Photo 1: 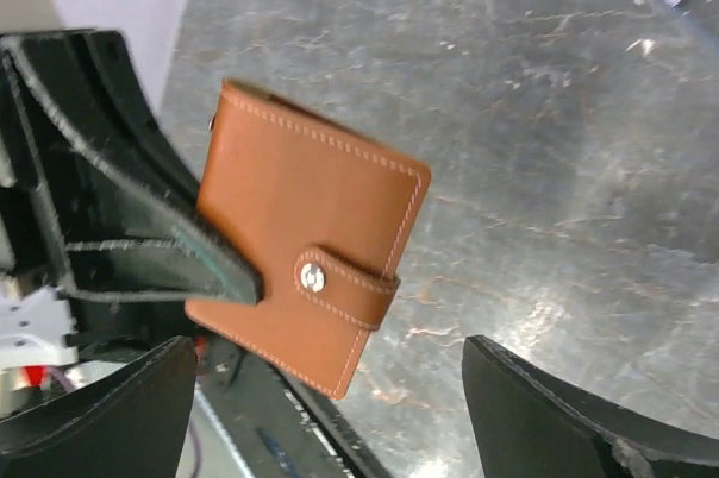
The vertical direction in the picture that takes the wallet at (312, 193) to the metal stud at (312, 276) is down.
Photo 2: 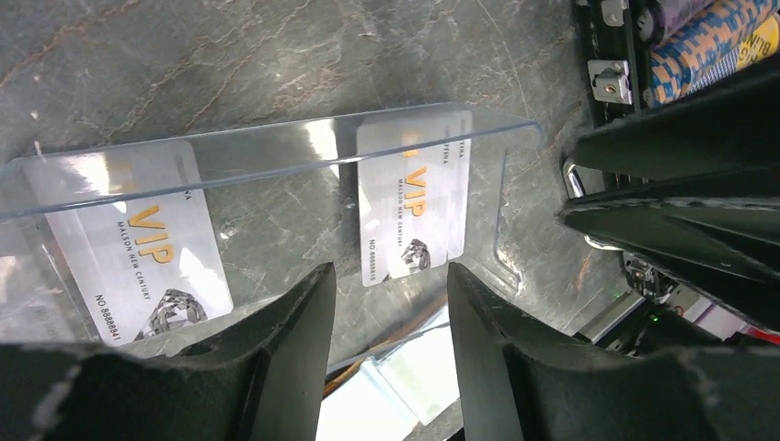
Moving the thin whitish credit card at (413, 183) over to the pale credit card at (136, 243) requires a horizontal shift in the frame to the left.
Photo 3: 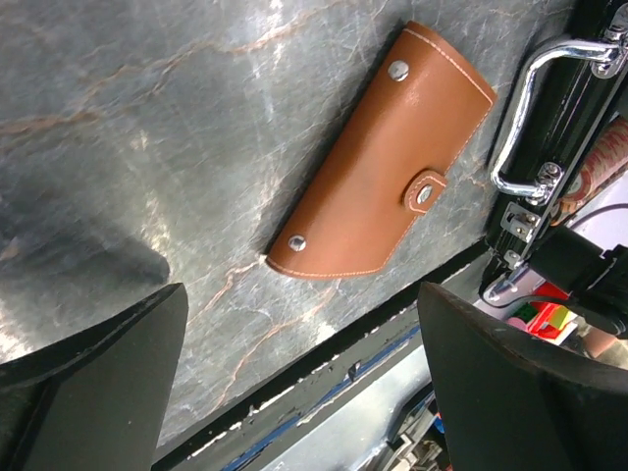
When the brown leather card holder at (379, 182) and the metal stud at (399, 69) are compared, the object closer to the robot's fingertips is the brown leather card holder.
